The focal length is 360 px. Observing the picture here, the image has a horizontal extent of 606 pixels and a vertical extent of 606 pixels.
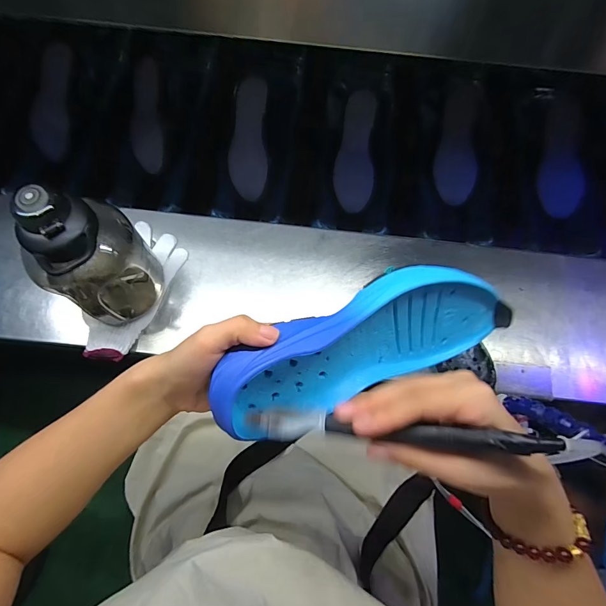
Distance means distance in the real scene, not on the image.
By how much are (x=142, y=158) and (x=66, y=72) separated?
207 mm

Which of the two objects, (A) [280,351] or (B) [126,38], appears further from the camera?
(B) [126,38]

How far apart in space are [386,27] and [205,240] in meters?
0.522

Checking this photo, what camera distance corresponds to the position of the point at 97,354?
0.505 m

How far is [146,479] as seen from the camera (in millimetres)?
505

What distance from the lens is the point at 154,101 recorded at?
26.34 inches

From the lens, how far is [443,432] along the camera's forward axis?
0.689 feet

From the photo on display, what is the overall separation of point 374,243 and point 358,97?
0.893 feet

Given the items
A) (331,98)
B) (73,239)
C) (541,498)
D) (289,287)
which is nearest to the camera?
(541,498)

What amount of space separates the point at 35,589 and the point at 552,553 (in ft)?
4.453

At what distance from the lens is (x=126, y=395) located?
0.842ft

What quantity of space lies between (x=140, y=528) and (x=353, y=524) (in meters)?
0.266

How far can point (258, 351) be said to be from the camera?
240 mm

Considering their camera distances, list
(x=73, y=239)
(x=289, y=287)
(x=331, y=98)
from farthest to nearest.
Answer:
(x=331, y=98)
(x=289, y=287)
(x=73, y=239)

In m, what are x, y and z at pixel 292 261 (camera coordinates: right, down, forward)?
(-0.018, -0.066, 0.581)

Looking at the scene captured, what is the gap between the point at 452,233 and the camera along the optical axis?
705 mm

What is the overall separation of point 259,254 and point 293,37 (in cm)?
45.9

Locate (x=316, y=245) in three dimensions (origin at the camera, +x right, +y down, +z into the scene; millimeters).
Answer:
(21, -95, 593)

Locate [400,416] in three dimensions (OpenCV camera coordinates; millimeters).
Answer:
(54, 64, 207)

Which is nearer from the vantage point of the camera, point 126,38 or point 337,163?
point 337,163

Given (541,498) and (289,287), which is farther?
(289,287)

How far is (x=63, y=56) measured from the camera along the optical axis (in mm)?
642

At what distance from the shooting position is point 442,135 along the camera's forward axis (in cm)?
68.4
